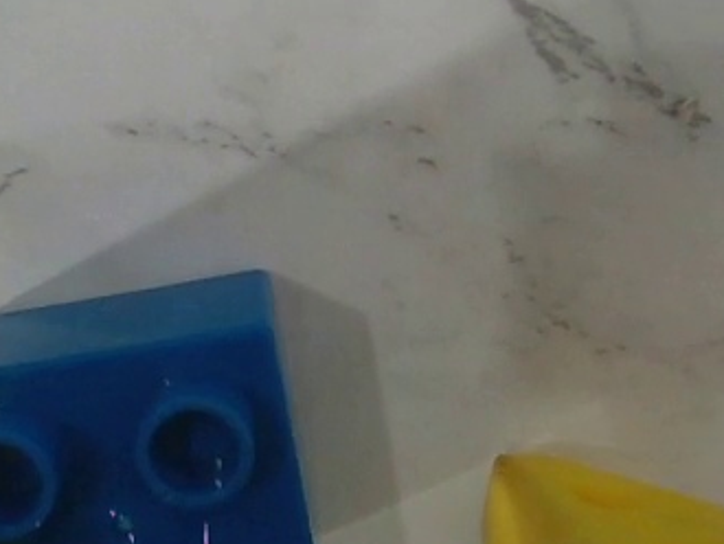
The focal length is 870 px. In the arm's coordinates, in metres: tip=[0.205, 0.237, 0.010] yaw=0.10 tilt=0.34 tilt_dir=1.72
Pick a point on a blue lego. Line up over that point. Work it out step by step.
Blue lego: at (110, 442)
Going straight down, the gripper lands at: (244, 496)
Gap right in the picture ≈ -0.011 m
Gap up in the picture ≈ 0.013 m
Picture right, in the arm's axes = (cos(yaw), sin(yaw)) = (cos(0.10), sin(0.10)) = (0.995, 0.100)
Picture up, in the arm's axes = (-sin(yaw), cos(yaw)) = (-0.100, 0.995)
Move = gap right · picture right + gap up · picture up = -0.011 · (0.995, 0.100) + 0.013 · (-0.100, 0.995) = (-0.012, 0.012) m
Target = tip + move = (0.205, 0.237) + (-0.012, 0.012) = (0.193, 0.249) m
Distance to move = √((-0.012)² + 0.012²) = 0.017 m
Lined up before moving (within 0.02 m)? 0.017 < 0.02, so yes
